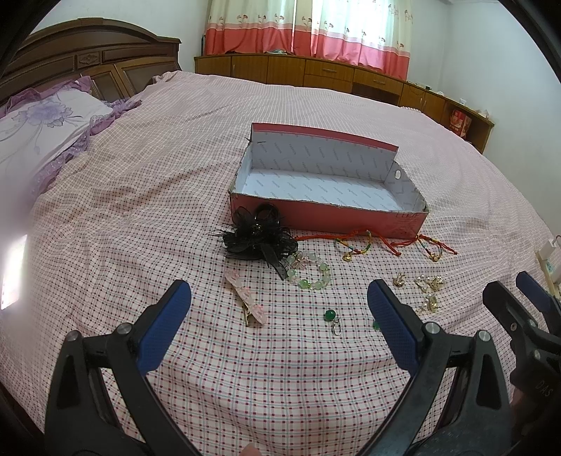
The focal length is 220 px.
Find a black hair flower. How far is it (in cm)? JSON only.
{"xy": [254, 239], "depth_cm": 21.8}
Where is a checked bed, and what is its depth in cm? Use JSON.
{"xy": [123, 218], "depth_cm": 26.3}
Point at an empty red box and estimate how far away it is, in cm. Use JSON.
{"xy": [326, 219], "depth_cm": 25.7}
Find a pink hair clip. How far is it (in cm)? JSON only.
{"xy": [245, 298], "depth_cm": 18.9}
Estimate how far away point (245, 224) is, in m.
0.223
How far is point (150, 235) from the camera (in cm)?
23.3
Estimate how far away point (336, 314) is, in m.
0.186
